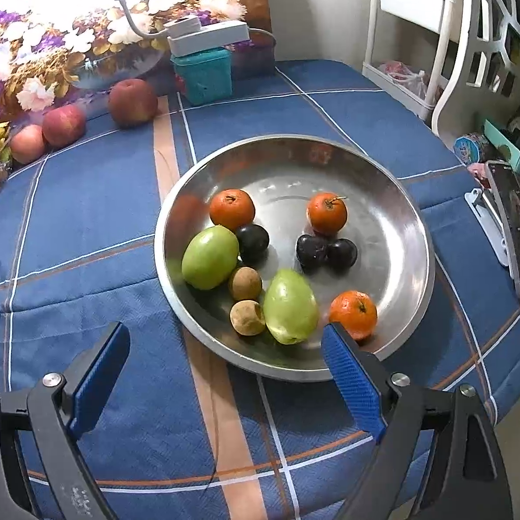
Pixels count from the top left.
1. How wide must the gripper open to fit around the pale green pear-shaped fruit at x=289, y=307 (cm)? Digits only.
3.8
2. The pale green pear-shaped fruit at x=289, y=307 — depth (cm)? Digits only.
16.4
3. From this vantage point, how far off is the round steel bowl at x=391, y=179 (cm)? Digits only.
21.4
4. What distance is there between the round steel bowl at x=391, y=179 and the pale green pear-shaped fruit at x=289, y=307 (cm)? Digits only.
16.6
